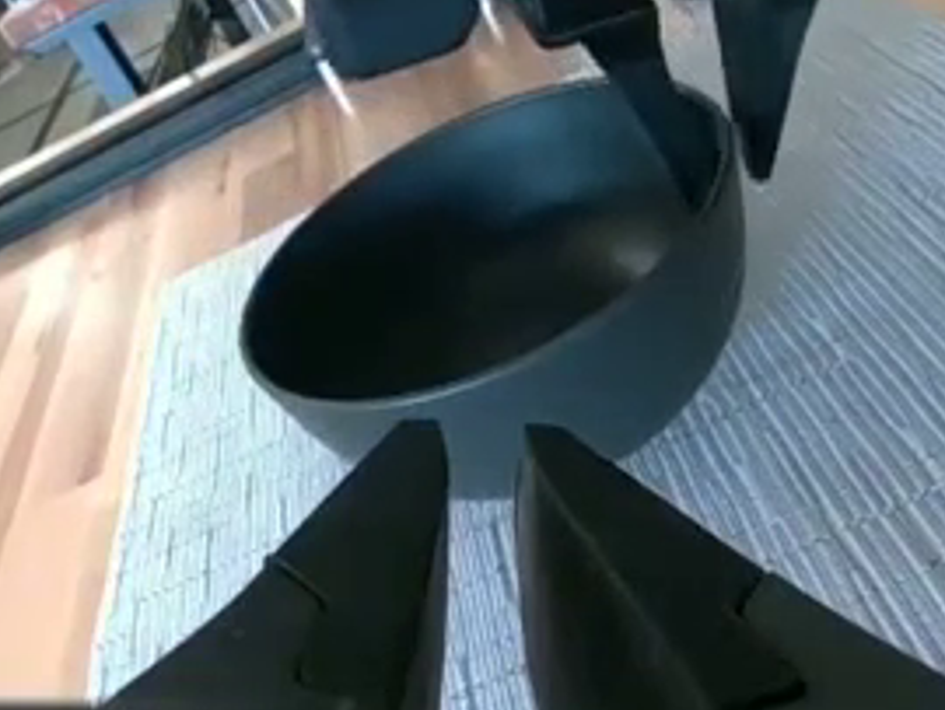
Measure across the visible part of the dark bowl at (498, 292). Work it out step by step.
Actual size: about 13.9 cm
Edges: (258, 379), (740, 218)
Apparent size = sqrt((740 - 258)^2 + (379 - 218)^2) = 508 px
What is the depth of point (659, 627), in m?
0.067
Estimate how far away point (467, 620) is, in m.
0.308
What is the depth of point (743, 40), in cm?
28.7
